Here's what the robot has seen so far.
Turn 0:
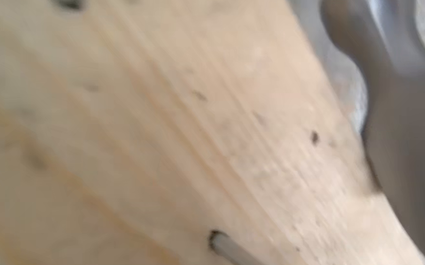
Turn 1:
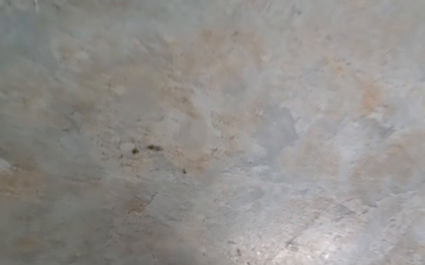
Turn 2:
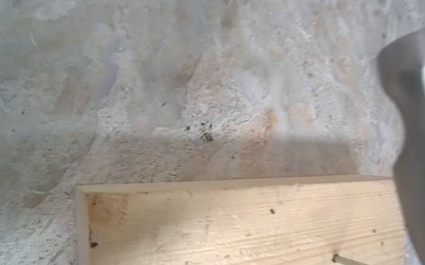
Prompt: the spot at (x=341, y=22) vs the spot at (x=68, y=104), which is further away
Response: spot at (x=341, y=22)

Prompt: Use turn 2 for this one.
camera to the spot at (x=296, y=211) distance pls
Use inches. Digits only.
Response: 6

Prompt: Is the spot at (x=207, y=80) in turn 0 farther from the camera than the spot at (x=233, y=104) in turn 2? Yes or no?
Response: no

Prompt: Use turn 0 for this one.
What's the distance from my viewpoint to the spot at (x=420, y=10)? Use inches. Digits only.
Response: 6

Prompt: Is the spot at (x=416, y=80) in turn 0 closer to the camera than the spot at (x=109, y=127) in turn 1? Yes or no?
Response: yes

